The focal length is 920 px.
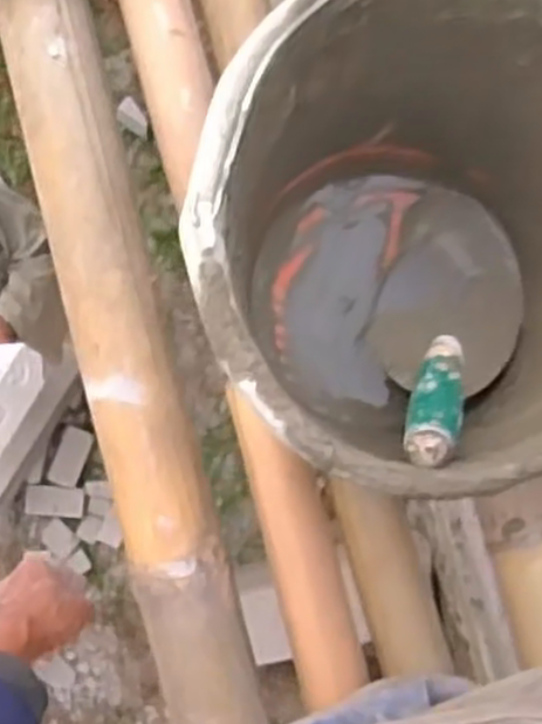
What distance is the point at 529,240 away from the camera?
668mm

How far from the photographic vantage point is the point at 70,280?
0.704m

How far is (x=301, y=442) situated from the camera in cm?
49.4

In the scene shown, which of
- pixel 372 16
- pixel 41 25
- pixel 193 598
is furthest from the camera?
pixel 41 25

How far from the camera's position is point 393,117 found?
2.160ft

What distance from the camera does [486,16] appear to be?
0.573 m

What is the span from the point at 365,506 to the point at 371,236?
200 mm

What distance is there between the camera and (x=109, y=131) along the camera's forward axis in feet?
2.414

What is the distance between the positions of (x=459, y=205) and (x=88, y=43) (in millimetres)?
308

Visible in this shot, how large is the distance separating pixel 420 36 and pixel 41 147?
29.5cm

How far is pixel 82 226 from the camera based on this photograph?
702 mm

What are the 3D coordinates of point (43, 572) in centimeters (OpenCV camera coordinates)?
(-17.5, 16.2, 67.8)

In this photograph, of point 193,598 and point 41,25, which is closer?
point 193,598

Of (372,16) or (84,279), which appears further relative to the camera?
(84,279)

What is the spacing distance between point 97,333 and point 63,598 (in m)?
0.202

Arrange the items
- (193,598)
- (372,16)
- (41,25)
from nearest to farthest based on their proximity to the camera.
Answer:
(372,16)
(193,598)
(41,25)

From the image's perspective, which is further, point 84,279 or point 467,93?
point 84,279

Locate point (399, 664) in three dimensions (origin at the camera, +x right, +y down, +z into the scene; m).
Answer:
(0.092, 0.220, 0.660)

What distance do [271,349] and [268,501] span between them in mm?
112

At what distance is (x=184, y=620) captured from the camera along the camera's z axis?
2.130 feet

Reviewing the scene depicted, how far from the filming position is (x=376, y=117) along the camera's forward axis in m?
0.658

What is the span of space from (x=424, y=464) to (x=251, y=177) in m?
0.210

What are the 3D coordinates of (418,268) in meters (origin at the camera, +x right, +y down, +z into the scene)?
(0.102, -0.062, 0.706)
